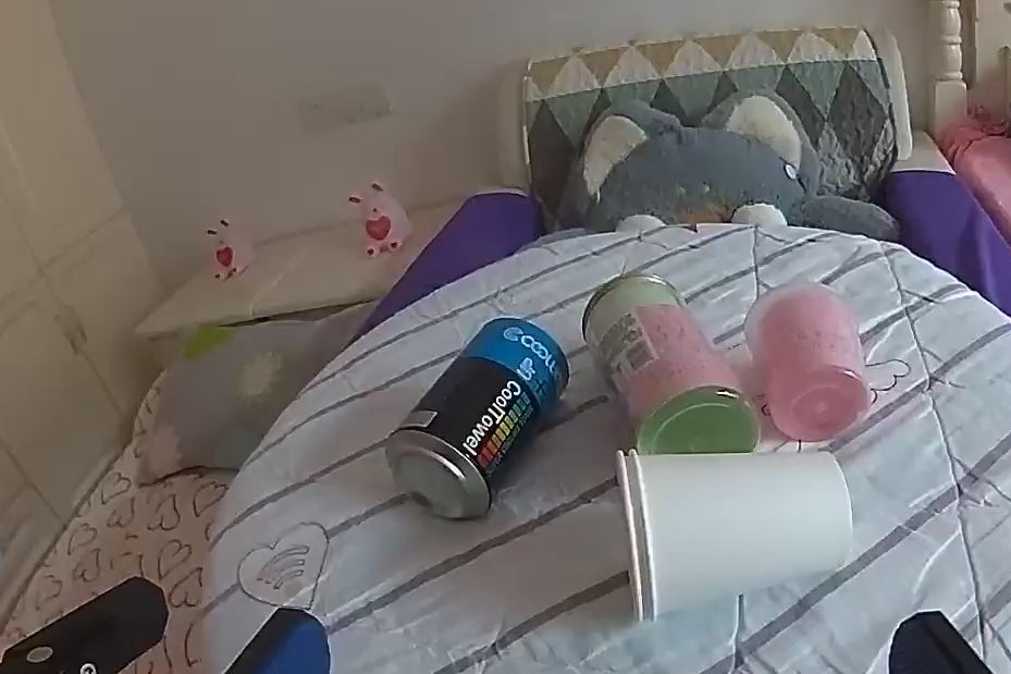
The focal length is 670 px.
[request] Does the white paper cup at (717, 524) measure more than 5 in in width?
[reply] no
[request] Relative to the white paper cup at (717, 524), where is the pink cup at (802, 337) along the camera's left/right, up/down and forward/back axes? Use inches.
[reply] right 2.4 in, then up 3.3 in, then forward 3.4 in
